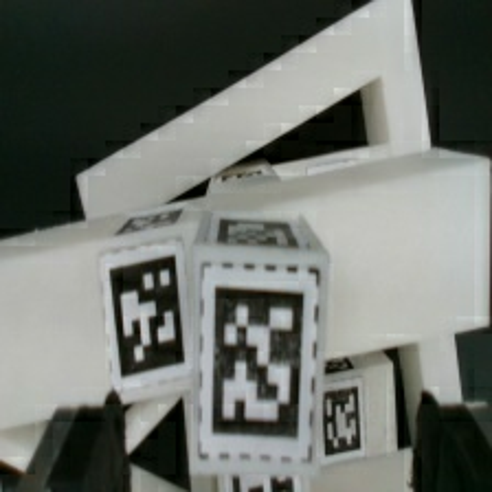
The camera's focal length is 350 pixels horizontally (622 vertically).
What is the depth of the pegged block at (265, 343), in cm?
7.6
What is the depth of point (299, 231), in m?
0.089
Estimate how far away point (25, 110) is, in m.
0.191
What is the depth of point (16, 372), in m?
0.112
